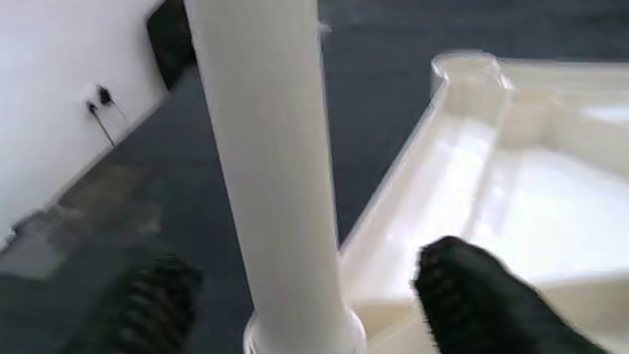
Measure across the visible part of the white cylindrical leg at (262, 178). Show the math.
Physical size ≈ 3.6 cm
Endpoints: (225, 184), (329, 170)
Size in pixels = √((329 − 225)² + (184 − 170)²) = 105 px
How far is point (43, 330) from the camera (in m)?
0.29
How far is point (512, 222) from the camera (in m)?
0.27
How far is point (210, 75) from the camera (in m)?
0.14
